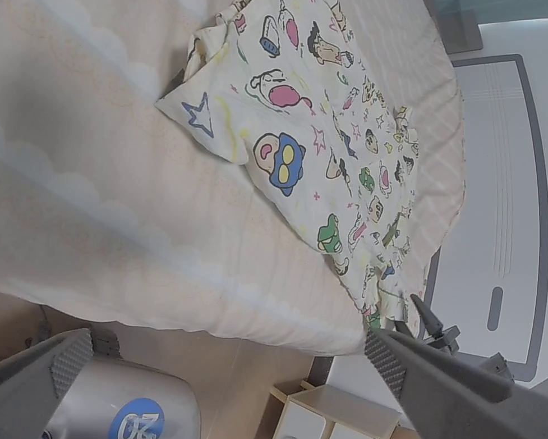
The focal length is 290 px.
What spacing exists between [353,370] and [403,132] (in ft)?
3.48

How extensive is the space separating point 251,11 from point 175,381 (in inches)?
20.83

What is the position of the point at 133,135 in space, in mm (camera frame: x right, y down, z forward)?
(-80, -48, 149)

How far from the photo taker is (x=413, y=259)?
0.77m

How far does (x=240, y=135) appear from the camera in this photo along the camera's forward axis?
18.1 cm

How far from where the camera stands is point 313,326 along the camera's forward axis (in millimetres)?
363

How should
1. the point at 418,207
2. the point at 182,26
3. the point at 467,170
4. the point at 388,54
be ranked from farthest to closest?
the point at 467,170
the point at 418,207
the point at 388,54
the point at 182,26

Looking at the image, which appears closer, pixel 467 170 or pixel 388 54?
pixel 388 54

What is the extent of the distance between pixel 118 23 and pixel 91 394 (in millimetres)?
411

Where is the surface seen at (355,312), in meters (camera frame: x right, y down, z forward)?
(0.130, 0.147, 0.451)

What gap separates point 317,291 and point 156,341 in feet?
1.64

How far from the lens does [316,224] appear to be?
0.915ft

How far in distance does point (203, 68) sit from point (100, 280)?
0.459 ft

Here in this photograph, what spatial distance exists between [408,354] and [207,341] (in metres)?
0.80

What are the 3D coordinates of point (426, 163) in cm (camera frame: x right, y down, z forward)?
(43.8, -15.2, 78.6)

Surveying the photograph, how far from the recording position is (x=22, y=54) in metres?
0.09

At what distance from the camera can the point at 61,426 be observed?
25.8 centimetres

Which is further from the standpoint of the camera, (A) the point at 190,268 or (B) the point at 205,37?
(A) the point at 190,268

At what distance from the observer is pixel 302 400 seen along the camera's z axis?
3.281 feet

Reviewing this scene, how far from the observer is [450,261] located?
3.455 feet

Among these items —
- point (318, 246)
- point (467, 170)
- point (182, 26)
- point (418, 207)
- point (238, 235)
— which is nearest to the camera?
point (182, 26)

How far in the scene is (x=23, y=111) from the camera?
9.9 centimetres

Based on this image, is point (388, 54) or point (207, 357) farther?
point (207, 357)
